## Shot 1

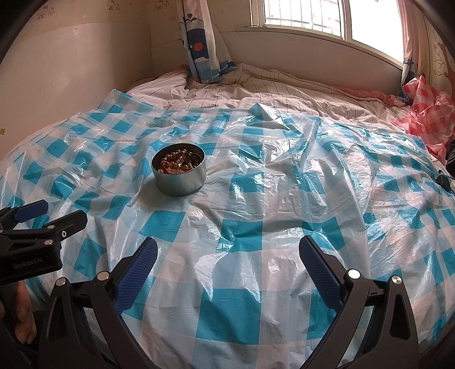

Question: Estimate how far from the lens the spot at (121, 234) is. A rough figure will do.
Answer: around 0.20 metres

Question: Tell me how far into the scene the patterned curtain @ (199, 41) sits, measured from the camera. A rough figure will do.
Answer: around 0.72 metres

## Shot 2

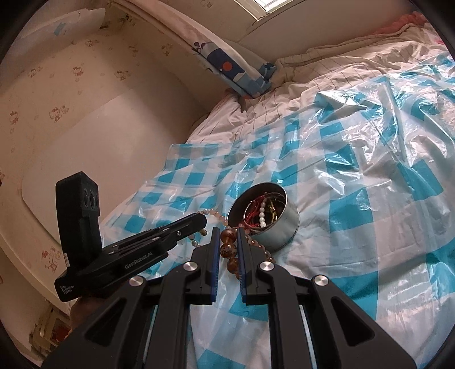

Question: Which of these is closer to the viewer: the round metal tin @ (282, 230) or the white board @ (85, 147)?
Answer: the round metal tin

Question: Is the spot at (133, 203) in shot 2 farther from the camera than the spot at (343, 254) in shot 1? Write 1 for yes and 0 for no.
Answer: 1

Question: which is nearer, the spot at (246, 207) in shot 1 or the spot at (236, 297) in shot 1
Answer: the spot at (236, 297) in shot 1

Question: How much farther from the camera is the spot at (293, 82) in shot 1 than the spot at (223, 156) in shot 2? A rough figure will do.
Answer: 0.23 metres

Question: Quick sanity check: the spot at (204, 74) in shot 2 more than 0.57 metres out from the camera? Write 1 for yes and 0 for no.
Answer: 1

